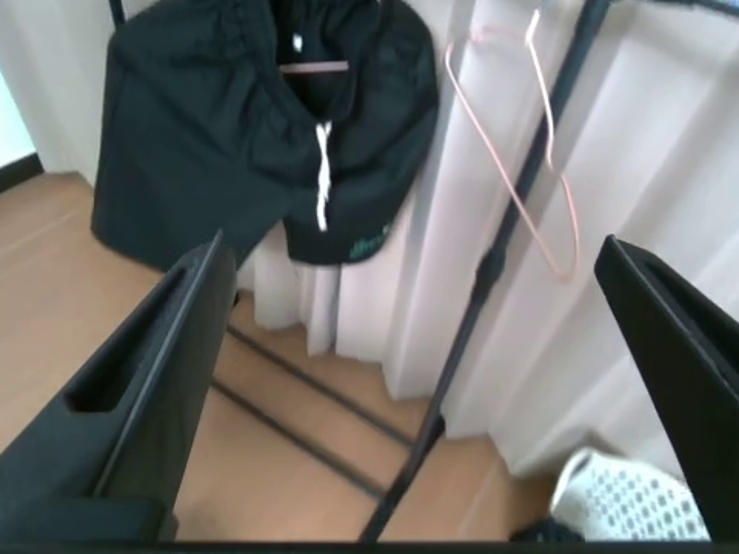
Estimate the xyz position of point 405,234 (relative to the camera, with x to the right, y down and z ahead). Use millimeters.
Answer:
(77, -89, 1049)

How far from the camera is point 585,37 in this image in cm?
45.3

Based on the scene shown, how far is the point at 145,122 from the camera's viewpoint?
2.139 ft

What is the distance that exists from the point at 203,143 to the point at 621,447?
1.005 meters

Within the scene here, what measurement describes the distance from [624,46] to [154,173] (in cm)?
63.2

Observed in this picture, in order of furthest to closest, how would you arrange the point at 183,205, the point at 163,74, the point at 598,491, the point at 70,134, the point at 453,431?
the point at 70,134
the point at 453,431
the point at 598,491
the point at 183,205
the point at 163,74

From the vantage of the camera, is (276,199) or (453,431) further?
(453,431)

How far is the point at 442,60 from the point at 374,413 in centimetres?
96.3

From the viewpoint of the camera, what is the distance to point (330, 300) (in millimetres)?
1277

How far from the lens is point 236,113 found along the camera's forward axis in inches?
25.17

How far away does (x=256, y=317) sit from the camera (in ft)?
4.917

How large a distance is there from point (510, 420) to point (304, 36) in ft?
3.304

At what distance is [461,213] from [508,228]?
0.283 metres

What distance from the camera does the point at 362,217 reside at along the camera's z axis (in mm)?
876

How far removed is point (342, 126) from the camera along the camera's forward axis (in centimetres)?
73.6

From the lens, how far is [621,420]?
0.989m

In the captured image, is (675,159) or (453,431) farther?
(453,431)

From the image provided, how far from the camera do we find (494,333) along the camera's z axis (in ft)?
3.228

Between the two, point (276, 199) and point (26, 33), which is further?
point (26, 33)

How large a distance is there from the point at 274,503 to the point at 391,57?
1032 millimetres

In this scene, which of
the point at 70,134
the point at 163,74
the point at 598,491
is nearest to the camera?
the point at 163,74

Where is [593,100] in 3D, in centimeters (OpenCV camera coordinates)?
(28.9, -22.7, 62.8)

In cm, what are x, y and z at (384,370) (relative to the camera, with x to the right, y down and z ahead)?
(4.2, 26.4, 140.4)
